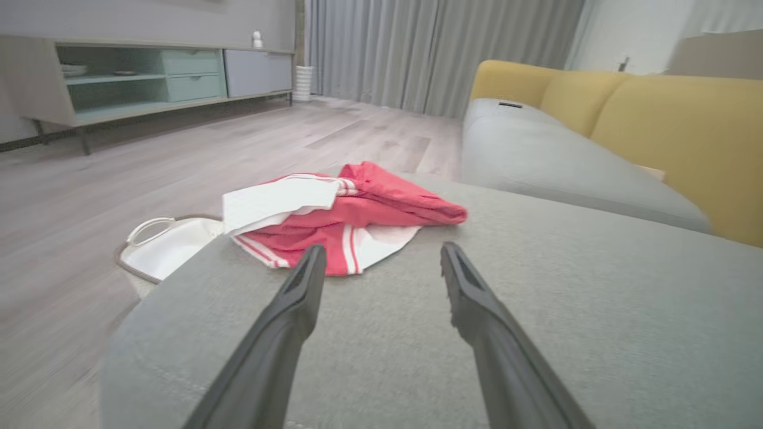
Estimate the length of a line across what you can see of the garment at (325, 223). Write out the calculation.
Real size ≈ 24.3 cm
Edge pixels: (234, 240), (448, 202)
Size in the image = √((448 - 234)² + (240 - 202)²) = 217 px
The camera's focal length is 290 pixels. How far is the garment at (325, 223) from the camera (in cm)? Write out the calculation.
Depth = focal length · real size / size in the image = 290 · 24.3 / 217 = 32.5 cm
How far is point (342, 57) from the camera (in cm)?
375.8
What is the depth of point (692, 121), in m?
0.865
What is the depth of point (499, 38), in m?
3.276
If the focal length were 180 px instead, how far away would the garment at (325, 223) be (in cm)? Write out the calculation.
Depth = focal length · real size / size in the image = 180 · 24.3 / 217 = 20.2 cm
